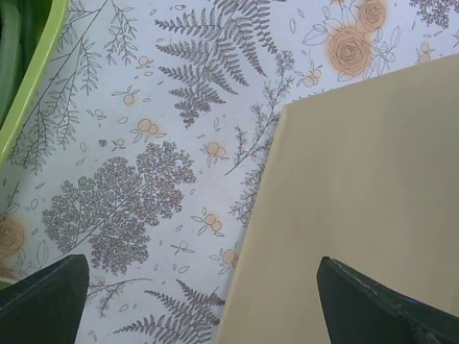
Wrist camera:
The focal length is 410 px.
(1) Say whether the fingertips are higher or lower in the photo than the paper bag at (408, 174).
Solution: lower
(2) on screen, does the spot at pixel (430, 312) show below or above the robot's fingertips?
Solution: below
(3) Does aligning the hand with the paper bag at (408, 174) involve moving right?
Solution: yes
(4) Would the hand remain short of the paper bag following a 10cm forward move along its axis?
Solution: no
